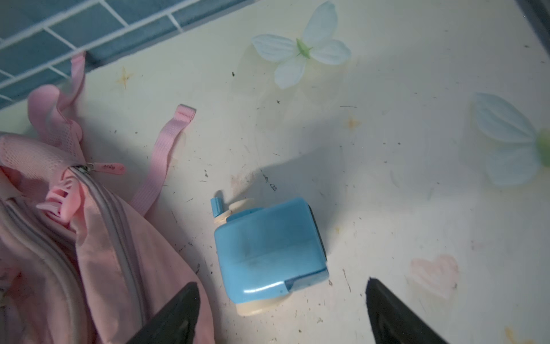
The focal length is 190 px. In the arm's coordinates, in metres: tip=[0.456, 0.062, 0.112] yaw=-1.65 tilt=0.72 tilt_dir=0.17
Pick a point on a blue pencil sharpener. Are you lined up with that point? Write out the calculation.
Blue pencil sharpener: at (268, 250)
Spot straight below the gripper: (290, 271)
Offset right in the picture ≈ -0.016 m
Offset up in the picture ≈ 0.013 m
Picture right, in the arm's axes = (cos(yaw), sin(yaw)) = (cos(-1.65), sin(-1.65)) = (-0.079, -0.997)
Picture up, in the arm's axes = (-sin(yaw), cos(yaw)) = (0.997, -0.079)
Move = offset right × picture right + offset up × picture up = -0.016 × (-0.079, -0.997) + 0.013 × (0.997, -0.079) = (0.014, 0.015) m
Target = tip + move = (0.456, 0.062) + (0.014, 0.015) = (0.470, 0.077) m
Length of the move = √(0.014² + 0.015²) = 0.021 m
Lined up (within 0.02 m)? 0.021 ≥ 0.02, so no
